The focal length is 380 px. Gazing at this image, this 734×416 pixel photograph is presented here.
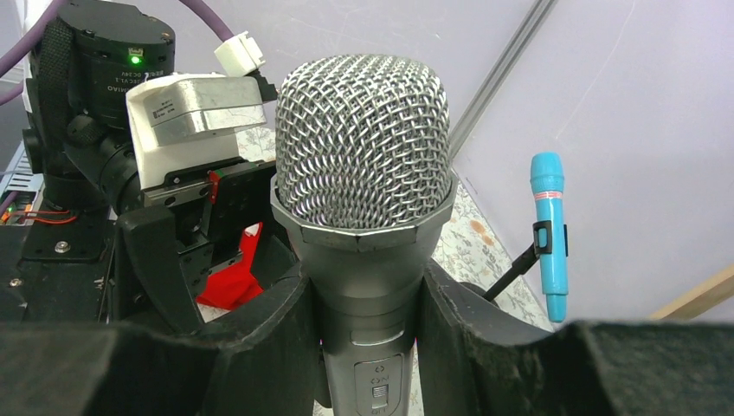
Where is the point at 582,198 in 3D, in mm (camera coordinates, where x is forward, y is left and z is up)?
(692, -395, 26)

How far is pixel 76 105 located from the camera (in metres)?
0.22

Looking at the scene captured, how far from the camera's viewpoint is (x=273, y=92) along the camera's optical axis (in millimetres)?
194

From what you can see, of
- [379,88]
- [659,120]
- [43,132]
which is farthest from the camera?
[659,120]

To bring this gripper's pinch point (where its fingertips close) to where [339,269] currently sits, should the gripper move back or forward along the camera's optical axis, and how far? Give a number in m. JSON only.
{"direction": "back", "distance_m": 0.051}

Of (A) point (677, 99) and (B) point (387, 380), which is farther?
(A) point (677, 99)

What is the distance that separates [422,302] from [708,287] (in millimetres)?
435

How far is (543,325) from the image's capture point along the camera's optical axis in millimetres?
689

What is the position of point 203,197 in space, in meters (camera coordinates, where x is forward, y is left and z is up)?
(0.212, 0.095, 0.009)

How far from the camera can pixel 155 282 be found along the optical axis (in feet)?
0.58

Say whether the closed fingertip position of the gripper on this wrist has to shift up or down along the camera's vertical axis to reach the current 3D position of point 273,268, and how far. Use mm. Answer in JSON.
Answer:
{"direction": "down", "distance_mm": 21}

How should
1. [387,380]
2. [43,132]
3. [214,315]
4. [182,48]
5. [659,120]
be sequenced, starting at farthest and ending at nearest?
[182,48]
[659,120]
[214,315]
[43,132]
[387,380]

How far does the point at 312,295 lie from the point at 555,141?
0.77m

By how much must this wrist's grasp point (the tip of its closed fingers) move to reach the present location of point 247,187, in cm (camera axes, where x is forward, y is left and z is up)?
(7.7, 7.4, 3.3)

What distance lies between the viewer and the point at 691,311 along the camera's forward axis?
39.9cm

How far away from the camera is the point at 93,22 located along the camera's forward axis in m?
0.20

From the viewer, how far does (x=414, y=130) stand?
86mm

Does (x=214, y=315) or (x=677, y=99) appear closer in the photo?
(x=214, y=315)

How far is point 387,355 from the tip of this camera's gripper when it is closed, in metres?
0.04

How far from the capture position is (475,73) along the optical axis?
0.88 meters

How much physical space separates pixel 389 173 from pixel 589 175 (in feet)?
2.36

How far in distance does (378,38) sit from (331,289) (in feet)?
2.46

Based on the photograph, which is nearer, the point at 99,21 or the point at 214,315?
the point at 99,21

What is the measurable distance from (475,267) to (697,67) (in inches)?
18.32

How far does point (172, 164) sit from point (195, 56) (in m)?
0.60

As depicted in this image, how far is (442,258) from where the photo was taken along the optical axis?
71.0 cm

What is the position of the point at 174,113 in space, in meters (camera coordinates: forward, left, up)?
(0.163, 0.086, 0.043)
